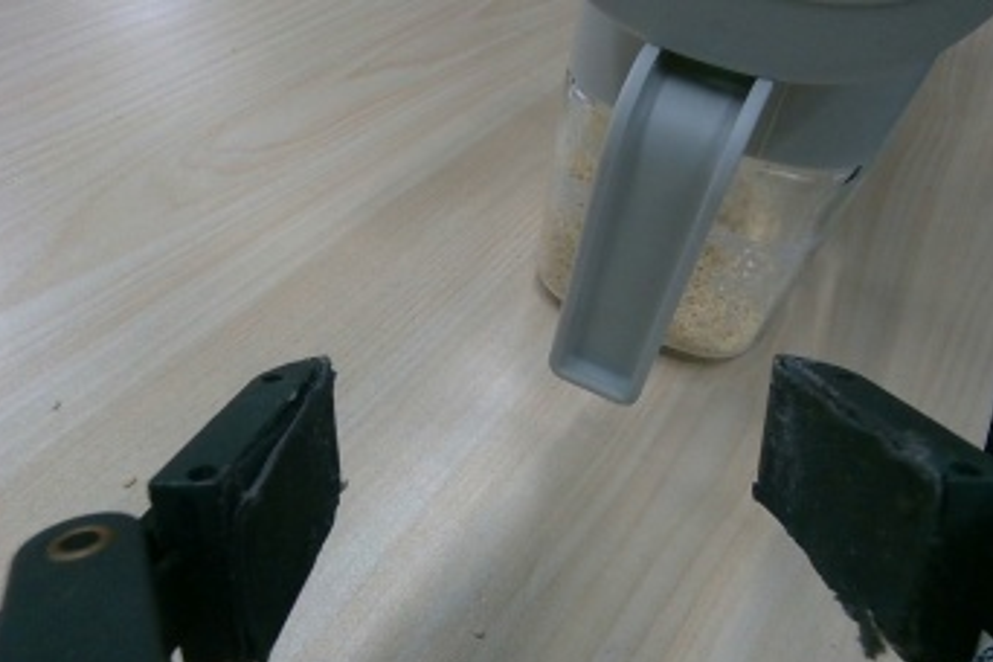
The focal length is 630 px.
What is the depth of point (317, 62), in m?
0.27
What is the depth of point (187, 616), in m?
0.07
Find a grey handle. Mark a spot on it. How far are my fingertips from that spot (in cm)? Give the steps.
Where the fingertips would meet: at (559, 384), depth ≈ 11.2 cm
Grey handle: at (689, 108), depth ≈ 10.6 cm
Ahead = object depth - fingertip depth = 10.6 - 11.2 = -0.6 cm
Right of the fingertips ≈ 2.1 cm
Down from the fingertips ≈ -4.7 cm
Total distance = √(ahead² + right² + down²) = √((-0.6)² + 2.1² + (-4.7)²) = 5.2 cm
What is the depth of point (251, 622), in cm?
6.6
